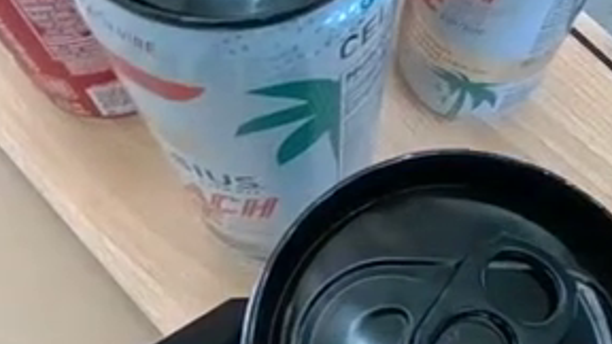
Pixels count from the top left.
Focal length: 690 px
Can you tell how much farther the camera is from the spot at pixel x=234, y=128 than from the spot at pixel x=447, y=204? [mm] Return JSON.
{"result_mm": 38}
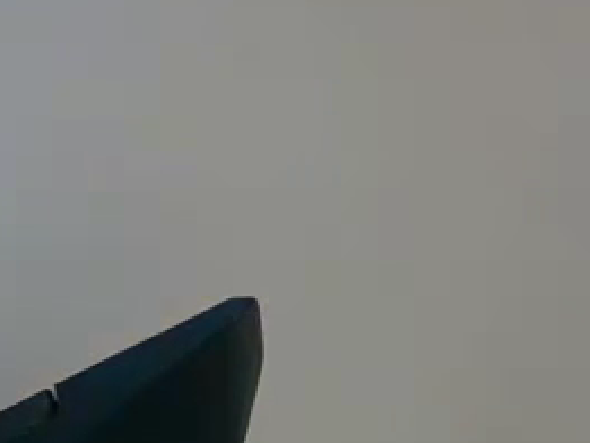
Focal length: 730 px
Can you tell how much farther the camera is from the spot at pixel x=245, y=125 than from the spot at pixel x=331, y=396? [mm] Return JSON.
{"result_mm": 39}
